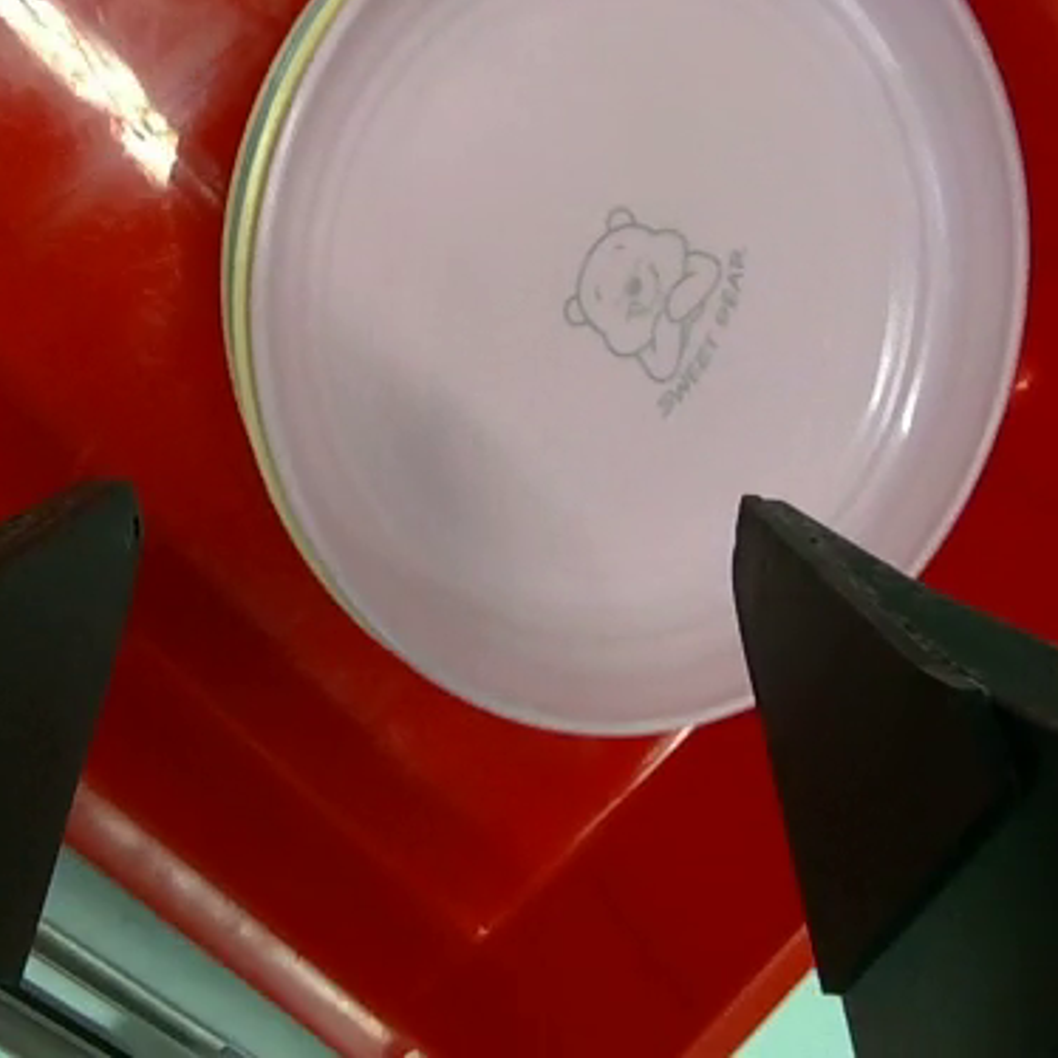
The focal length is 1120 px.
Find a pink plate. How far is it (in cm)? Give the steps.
Pixel: (637, 207)
Edge pixels: (296, 536), (960, 3)
Size in pixels = √((960 - 296)² + (536 - 3)²) = 851 px
Real size ≈ 18.7 cm
Depth = focal length · real size / size in pixels = 1120 · 18.7 / 851 = 24.6 cm
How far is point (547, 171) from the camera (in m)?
0.242
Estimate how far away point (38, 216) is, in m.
0.254
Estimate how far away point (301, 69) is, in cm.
20.6
